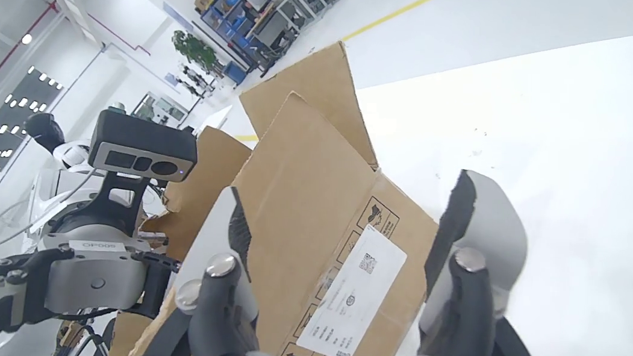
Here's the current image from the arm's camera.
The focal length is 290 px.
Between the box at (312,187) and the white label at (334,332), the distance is 5.7 inches.
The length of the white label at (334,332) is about 5.0 inches.
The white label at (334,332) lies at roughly 11.0 inches from the camera.
